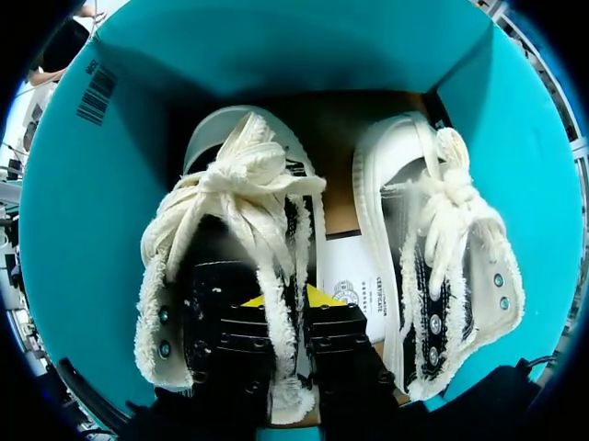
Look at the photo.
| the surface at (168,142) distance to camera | 123 millimetres |
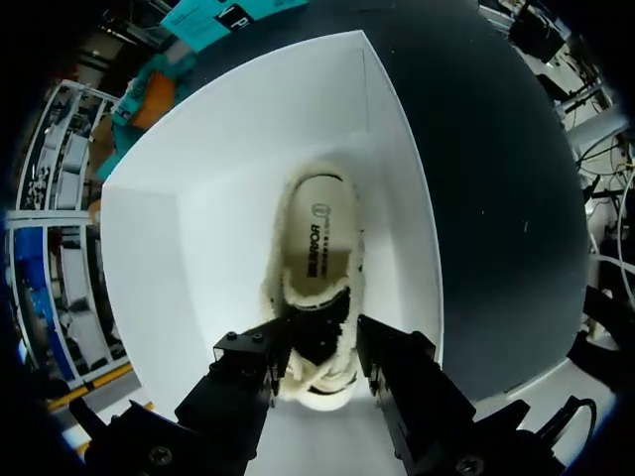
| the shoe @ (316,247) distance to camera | 194 millimetres |
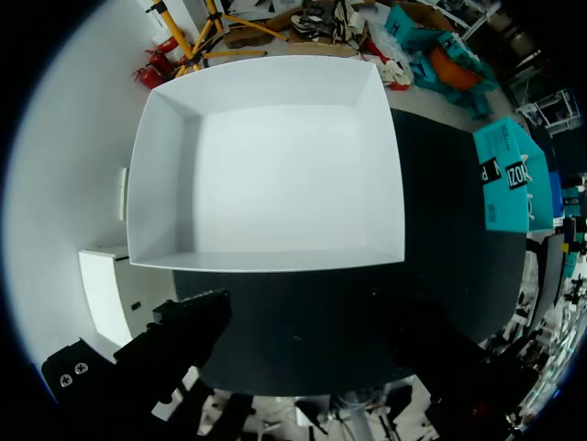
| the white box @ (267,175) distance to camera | 340 millimetres |
